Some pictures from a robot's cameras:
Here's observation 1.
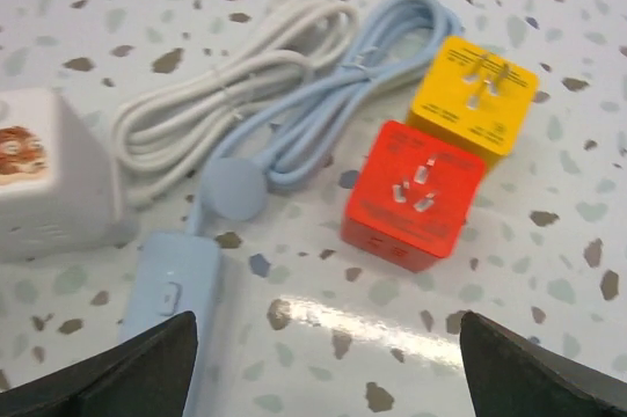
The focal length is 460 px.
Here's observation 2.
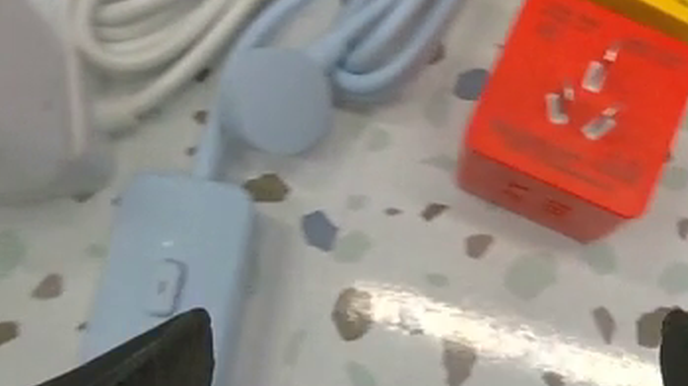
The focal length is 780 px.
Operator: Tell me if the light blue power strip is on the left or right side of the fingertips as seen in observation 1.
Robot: left
